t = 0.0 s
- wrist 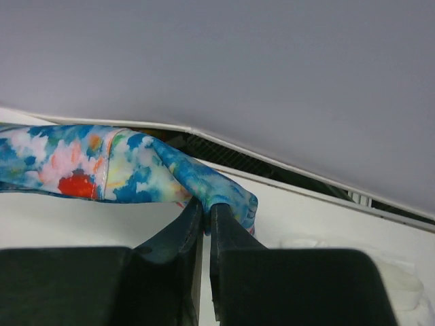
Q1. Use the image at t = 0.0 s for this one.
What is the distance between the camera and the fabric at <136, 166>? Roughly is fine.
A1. The fabric at <136, 166> sits about 145 millimeters away.

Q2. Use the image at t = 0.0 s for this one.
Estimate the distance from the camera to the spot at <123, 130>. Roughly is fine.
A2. It's roughly 153 millimeters from the lens.

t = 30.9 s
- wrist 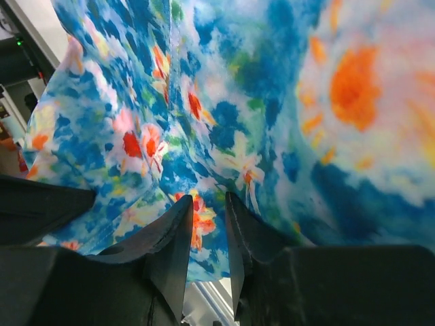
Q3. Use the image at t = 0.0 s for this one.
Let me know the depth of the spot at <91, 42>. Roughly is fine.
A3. Close to 389 millimeters.

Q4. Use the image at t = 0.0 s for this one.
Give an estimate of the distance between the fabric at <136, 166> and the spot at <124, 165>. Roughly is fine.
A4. Best guess: 7 millimeters.

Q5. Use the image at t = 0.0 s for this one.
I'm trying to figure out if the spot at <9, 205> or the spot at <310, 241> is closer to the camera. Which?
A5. Closer: the spot at <310, 241>

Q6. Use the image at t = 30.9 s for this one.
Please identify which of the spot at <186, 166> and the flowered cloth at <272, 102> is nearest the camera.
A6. The flowered cloth at <272, 102>, by the look of it.

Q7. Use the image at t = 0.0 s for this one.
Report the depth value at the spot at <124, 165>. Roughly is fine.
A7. It's about 146 millimeters away.

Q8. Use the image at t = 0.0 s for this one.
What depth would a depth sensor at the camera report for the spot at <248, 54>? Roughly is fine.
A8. Roughly 315 millimeters from the viewpoint.

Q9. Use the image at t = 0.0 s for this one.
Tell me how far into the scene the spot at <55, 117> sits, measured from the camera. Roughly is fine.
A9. About 643 millimeters from the camera.

